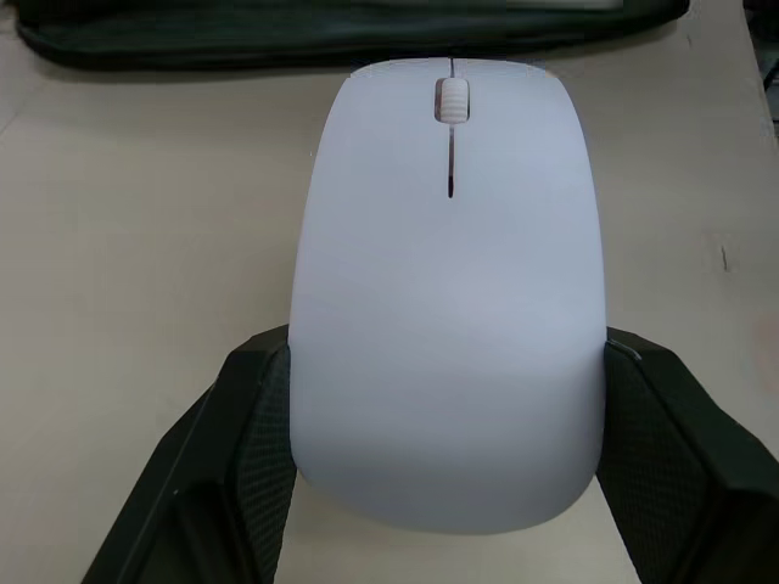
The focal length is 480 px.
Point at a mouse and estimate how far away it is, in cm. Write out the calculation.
Location: (447, 315)
Endpoints: (292, 292), (604, 298)
Size in pixels = sqrt((604 - 292)**2 + (298 - 292)**2) = 312 px
Actual size ~ 5.5 cm
Depth = focal length * actual size / size in pixels = 480 * 5.5 / 312 = 8.5 cm
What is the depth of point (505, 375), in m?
0.077
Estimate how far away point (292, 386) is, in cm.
8.1
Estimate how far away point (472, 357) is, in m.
0.078
